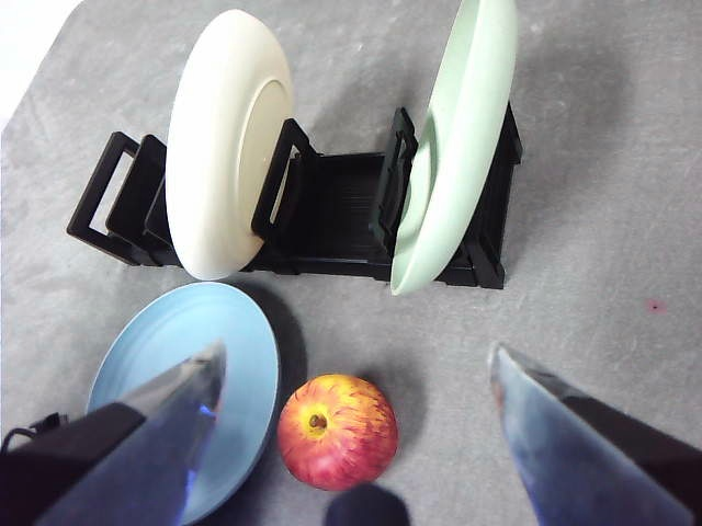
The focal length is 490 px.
Q: Suppose a toy car drives from the blue plate at (244, 367) straight to the photo's right side. Does it have to cross the middle of the photo?
A: Yes.
Q: Compared with the spot now at the image centre, does the blue plate at (244, 367) slip out of the picture later or earlier when the camera turns right?
A: Earlier.
